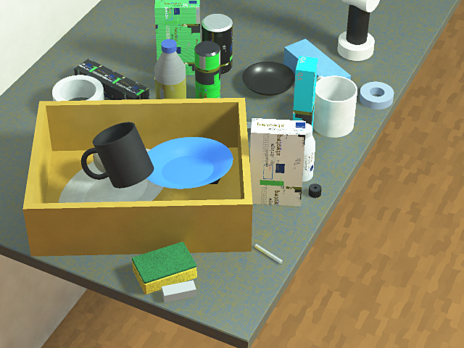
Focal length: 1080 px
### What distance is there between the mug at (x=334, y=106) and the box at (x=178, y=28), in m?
Straight line: 0.38 m.

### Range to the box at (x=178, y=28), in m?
The depth is 2.28 m.

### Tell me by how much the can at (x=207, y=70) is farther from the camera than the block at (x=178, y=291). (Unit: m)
Something like 0.34 m.

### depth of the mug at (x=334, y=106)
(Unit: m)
The mug at (x=334, y=106) sits about 2.16 m away.

